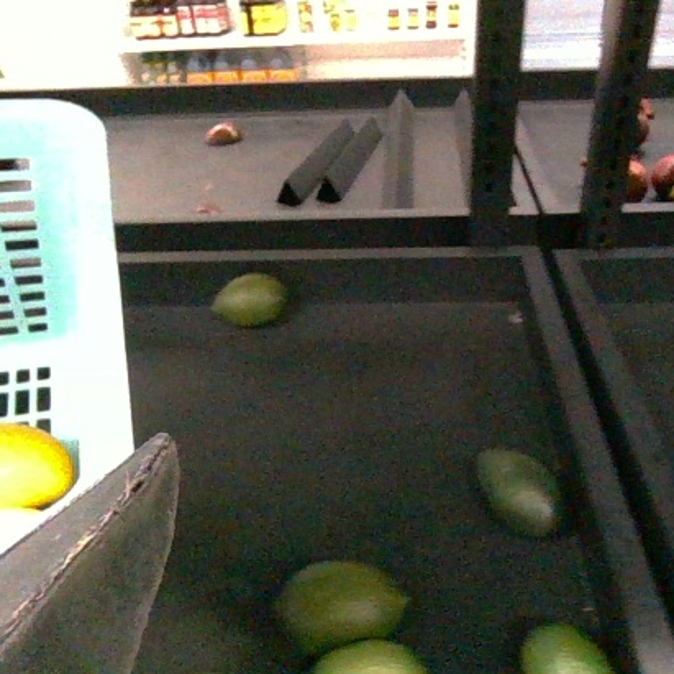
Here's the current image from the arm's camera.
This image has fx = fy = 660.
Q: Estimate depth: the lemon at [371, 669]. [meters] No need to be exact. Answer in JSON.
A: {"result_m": 0.42}
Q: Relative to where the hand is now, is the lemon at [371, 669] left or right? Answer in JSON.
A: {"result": "left"}
